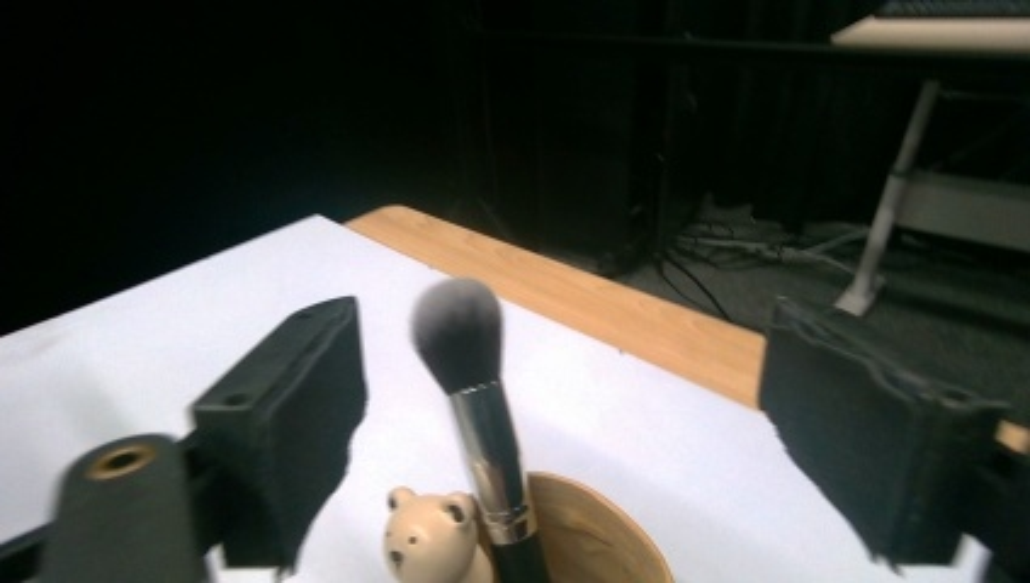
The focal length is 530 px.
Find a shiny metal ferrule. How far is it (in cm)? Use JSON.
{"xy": [477, 402], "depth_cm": 16.7}
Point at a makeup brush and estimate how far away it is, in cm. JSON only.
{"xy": [455, 321], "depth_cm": 16.8}
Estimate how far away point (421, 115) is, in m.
1.32
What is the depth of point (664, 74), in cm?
136.6
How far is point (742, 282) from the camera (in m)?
1.65
